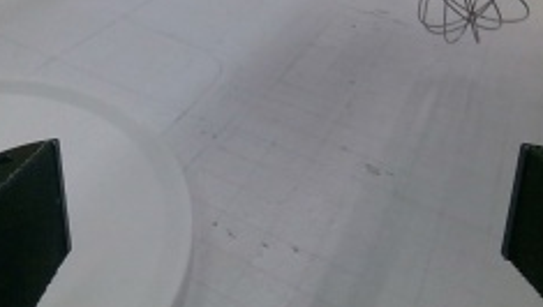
Give me the range from the camera to pixel <301, 296>. I need it in centimetres. Round it. about 22 cm
Please compare pixel <17, 137> and pixel <229, 77> and say which is nearer to the camera. pixel <17, 137>
what is distance of pixel <333, 225> to the camera
I need it in centimetres. Round it. about 25 cm
Does the camera see pixel <343, 204> from a shorter distance than pixel <142, 81>? yes
Say the depth of pixel <172, 38>. I need it in centimetres. Round it. about 35 cm
